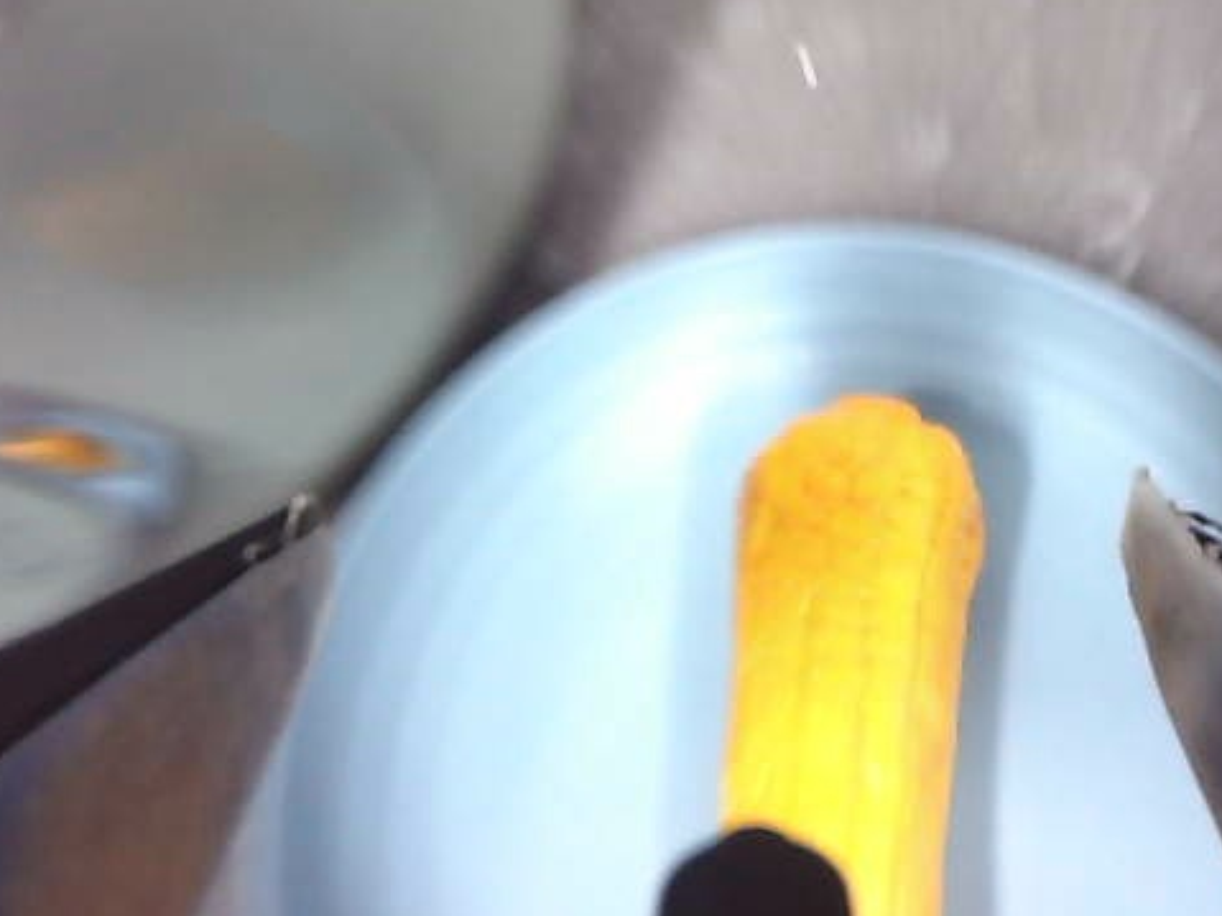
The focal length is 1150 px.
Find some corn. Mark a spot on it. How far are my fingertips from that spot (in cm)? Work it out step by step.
Where the fingertips would meet: at (735, 531), depth ~ 13.4 cm
Corn: at (861, 524), depth ~ 18.6 cm
Ahead = object depth - fingertip depth = 18.6 - 13.4 = 5.2 cm
Right of the fingertips ~ 2.0 cm
Down from the fingertips ~ 0.9 cm
Total distance = sqrt(ahead**2 + right**2 + down**2) = sqrt(5.2**2 + 2.0**2 + 0.9**2) = 5.6 cm
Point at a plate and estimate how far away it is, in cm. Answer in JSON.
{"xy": [503, 748], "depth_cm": 22.4}
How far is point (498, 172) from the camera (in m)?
0.224
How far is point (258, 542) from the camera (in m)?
0.115
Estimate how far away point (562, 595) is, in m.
0.232
